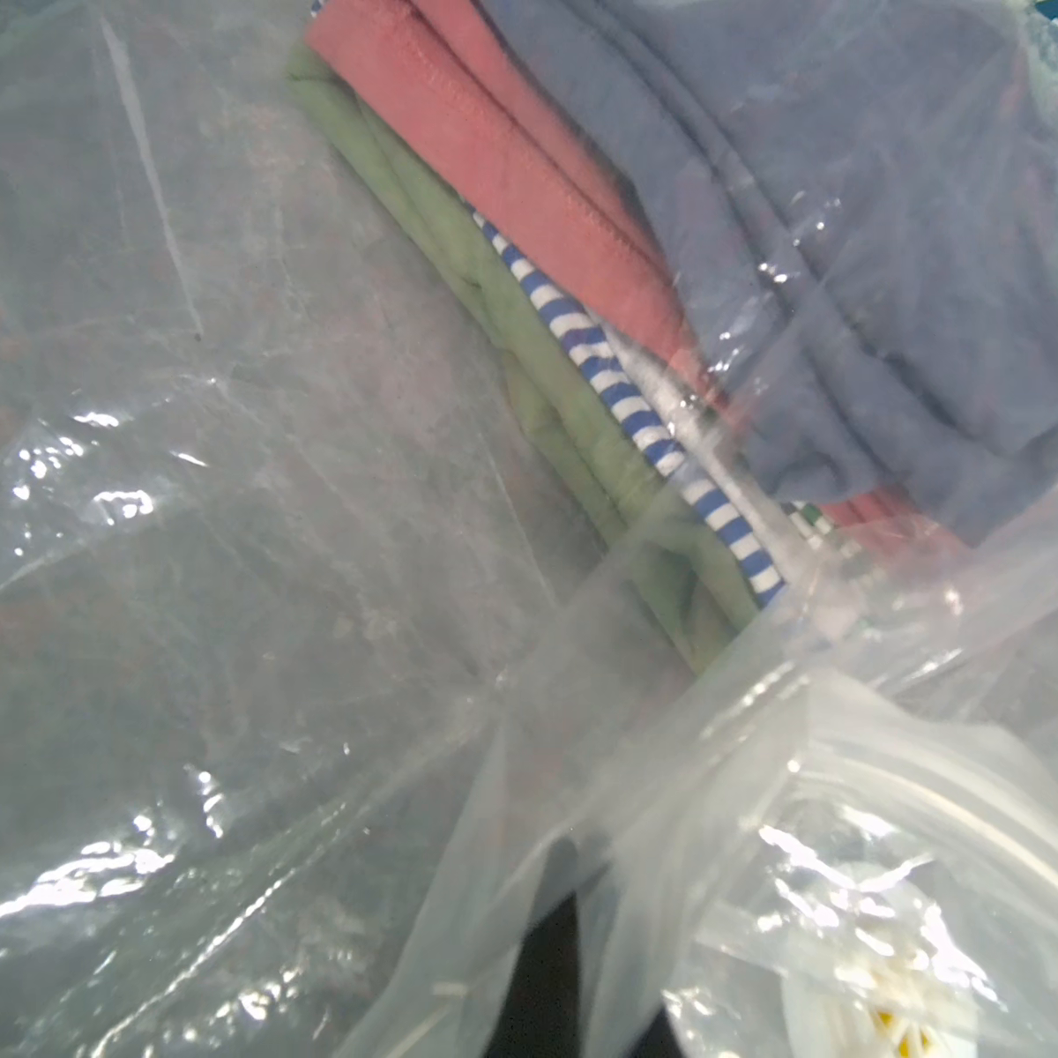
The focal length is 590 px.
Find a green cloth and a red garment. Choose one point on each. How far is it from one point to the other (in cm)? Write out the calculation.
Green cloth: pixel (428, 211), depth ≈ 18.3 cm
Red garment: pixel (428, 68), depth ≈ 16.5 cm
Gap across the image ≈ 2.9 cm
Depth gap = 18.3 - 16.5 = 1.8 cm
Total distance = √(gap across the image² + depth gap²) = √(2.9² + 1.8²) = 3.4 cm
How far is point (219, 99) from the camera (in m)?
0.21
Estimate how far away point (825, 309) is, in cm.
13.1
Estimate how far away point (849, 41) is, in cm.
13.9
